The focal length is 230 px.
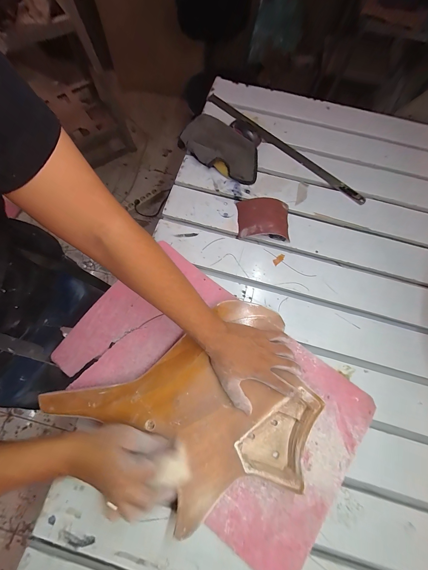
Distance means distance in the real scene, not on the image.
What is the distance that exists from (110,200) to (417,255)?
25.91 inches

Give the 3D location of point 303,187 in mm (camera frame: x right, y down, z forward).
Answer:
(229, -249, 584)

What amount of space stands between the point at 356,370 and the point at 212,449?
31.5 cm

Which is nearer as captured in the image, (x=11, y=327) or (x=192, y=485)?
(x=192, y=485)

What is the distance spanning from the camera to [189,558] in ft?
1.194

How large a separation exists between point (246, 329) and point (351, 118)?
687 mm

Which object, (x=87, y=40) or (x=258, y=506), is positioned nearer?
(x=258, y=506)

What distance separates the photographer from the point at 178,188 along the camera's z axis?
22.62 inches

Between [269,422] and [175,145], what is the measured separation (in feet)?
5.827

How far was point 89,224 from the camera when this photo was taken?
0.780 feet

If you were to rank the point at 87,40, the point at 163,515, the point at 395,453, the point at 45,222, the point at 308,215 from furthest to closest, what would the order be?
the point at 87,40
the point at 308,215
the point at 395,453
the point at 163,515
the point at 45,222

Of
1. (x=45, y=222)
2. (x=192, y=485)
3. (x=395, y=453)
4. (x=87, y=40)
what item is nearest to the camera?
(x=45, y=222)

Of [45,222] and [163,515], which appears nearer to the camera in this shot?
[45,222]

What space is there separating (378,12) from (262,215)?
93.5 centimetres

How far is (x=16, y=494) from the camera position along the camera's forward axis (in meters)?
1.005

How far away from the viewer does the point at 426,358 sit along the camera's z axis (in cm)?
46.9

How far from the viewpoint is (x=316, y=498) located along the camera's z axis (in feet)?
1.257

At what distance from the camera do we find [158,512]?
0.380m

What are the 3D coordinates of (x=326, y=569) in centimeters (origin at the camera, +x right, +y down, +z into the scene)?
(17.7, 45.0, 36.1)

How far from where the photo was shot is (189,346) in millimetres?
422

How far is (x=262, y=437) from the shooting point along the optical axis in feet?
1.315

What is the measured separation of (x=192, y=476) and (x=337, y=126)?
87.3 centimetres

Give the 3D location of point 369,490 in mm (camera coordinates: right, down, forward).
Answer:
(270, 358, 399)
